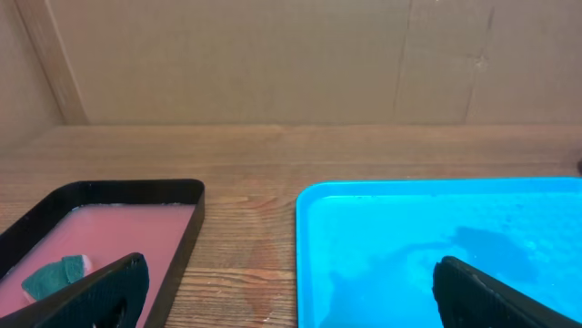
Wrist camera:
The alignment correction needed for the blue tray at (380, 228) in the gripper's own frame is 10.3 centimetres to the right and 14.3 centimetres down.
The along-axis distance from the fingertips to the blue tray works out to 20.4 centimetres.
